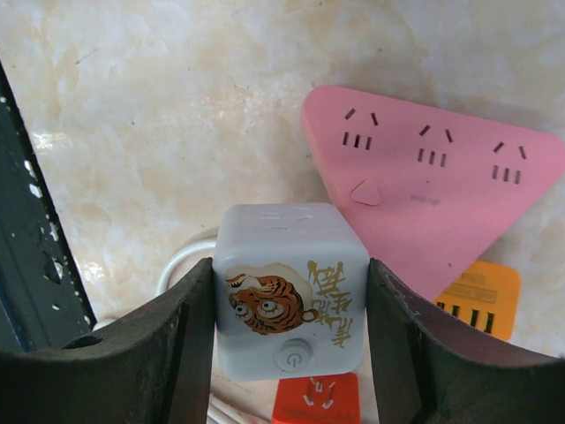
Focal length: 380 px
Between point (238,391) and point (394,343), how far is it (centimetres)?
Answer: Roughly 25.5 centimetres in a straight line.
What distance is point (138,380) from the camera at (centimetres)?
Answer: Point (138,380) sits about 6.7 centimetres away.
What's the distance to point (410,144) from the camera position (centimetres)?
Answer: I'd estimate 20.8 centimetres.
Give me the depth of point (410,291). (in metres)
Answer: I'd estimate 0.107 metres.
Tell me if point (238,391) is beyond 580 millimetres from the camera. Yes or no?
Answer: No
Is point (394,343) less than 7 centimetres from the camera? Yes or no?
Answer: No
